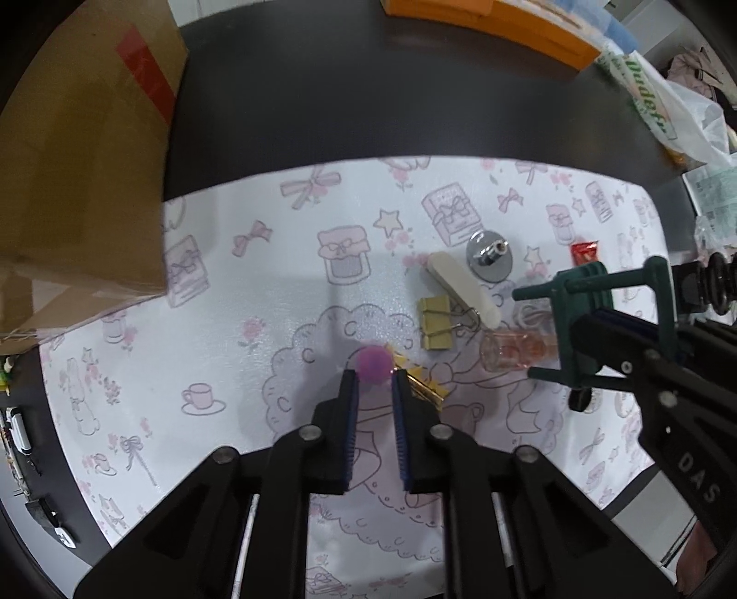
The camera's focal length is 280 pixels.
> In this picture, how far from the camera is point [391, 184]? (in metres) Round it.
0.18
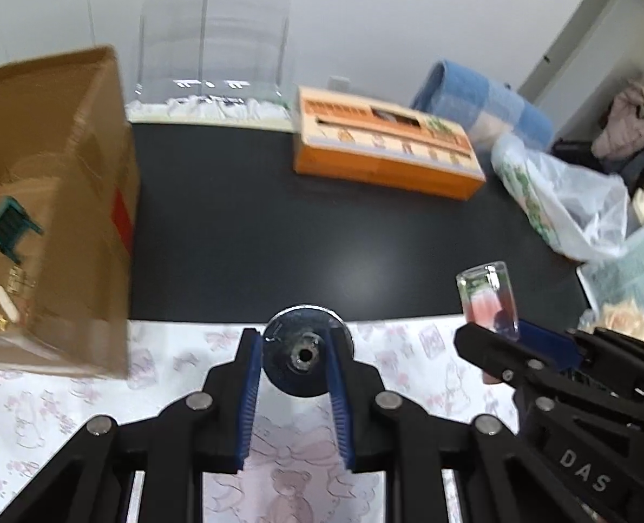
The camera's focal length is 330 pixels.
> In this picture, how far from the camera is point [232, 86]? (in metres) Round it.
0.94
